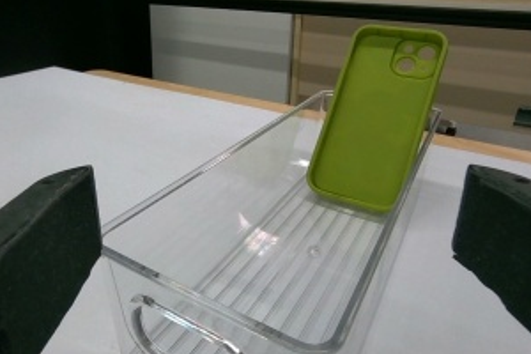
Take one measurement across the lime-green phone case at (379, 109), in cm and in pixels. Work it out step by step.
True size ≈ 15.0 cm
Edge pixels: (349, 202), (406, 29)
Size in pixels = sqrt((406 - 349)^2 + (202 - 29)^2) = 182 px
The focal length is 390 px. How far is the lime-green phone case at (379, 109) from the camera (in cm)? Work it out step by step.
Depth = focal length * true size / size in pixels = 390 * 15.0 / 182 = 32.1 cm
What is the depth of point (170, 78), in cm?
192.8
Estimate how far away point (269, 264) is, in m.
0.239
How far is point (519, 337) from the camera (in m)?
0.193
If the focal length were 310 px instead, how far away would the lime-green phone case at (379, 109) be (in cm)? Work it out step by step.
Depth = focal length * true size / size in pixels = 310 * 15.0 / 182 = 25.5 cm
